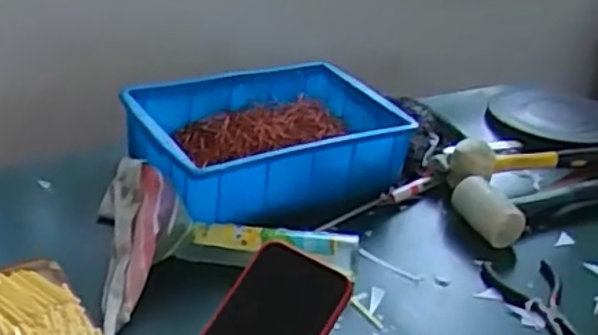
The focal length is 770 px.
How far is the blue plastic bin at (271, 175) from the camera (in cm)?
89.0
